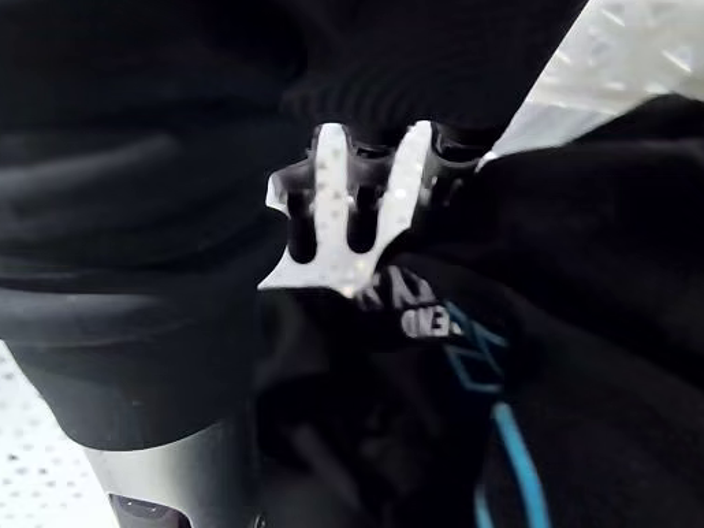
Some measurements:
Q: The spot at [249, 468] or the spot at [432, 0], which one's closer?
A: The spot at [432, 0].
Q: Find the distance between the spot at [408, 103] and the camera. (in inches)
A: 2.7 inches.
Q: Please report the distance between the lens and the spot at [239, 248]. (in inches)
A: 2.3 inches.
Q: What's the range from the camera to the spot at [293, 141] (inches)?
A: 2.4 inches.
Q: I want to know how far the spot at [535, 510] is from the camera. (in inches)
A: 2.7 inches.
Q: Check whether the distance from the camera to the spot at [394, 41] is below 4 inches.
A: Yes.
